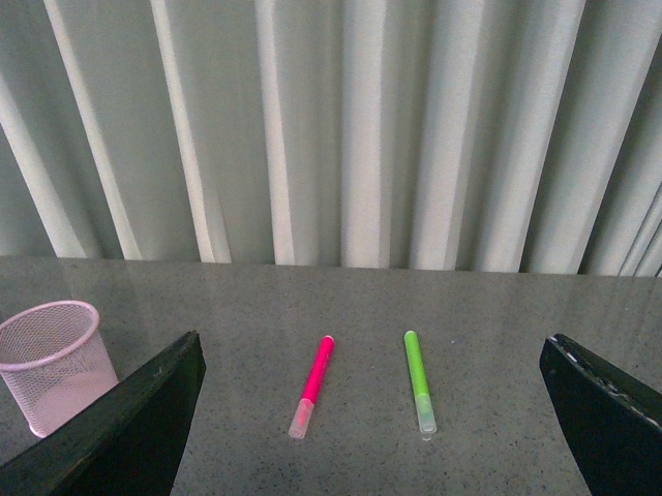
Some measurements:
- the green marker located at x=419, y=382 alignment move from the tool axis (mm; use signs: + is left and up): -82, -261
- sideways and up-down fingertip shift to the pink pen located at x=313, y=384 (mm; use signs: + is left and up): +27, -262
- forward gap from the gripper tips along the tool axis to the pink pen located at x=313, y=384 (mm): 225
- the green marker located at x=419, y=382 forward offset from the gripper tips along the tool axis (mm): 226
